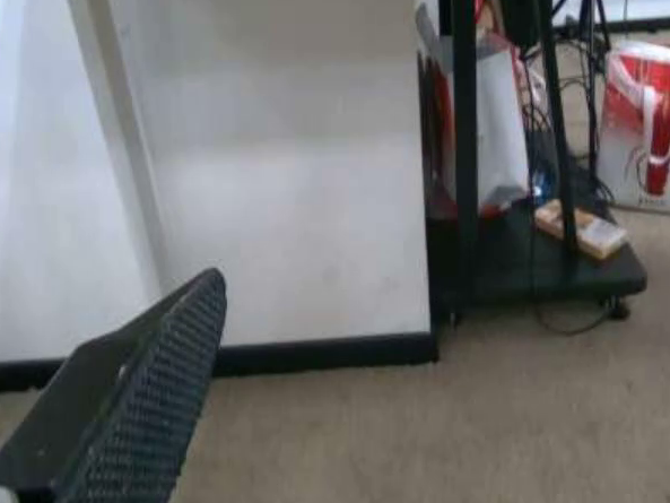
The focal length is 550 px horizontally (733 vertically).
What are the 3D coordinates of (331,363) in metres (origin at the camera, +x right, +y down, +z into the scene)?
(-0.001, 0.151, 1.008)

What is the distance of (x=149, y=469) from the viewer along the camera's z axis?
0.297 feet

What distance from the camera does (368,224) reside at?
90.9cm

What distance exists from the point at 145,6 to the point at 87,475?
830 millimetres

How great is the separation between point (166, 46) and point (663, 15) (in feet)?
8.654

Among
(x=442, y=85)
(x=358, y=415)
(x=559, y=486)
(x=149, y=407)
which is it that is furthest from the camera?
(x=442, y=85)

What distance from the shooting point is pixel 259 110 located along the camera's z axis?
85.8cm

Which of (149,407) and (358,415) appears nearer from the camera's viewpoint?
(149,407)

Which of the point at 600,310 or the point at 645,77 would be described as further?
the point at 645,77

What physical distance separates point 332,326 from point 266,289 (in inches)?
4.91

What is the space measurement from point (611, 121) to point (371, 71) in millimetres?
737

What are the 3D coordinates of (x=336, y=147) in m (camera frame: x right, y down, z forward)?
(0.005, -0.120, 0.866)

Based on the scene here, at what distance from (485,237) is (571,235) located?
0.178m

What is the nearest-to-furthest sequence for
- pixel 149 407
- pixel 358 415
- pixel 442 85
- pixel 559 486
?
pixel 149 407 → pixel 559 486 → pixel 358 415 → pixel 442 85

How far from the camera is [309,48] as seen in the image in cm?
81.5

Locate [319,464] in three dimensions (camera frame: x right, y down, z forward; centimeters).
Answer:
(-2.0, 24.3, 86.0)

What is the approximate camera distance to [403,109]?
83.4 cm

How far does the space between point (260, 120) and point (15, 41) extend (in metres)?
0.363

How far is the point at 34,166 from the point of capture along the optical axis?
0.933m

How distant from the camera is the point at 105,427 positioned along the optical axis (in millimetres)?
79

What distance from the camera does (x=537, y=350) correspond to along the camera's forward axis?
96.6cm

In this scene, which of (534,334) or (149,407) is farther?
(534,334)

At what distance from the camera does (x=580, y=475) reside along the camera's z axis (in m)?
0.759
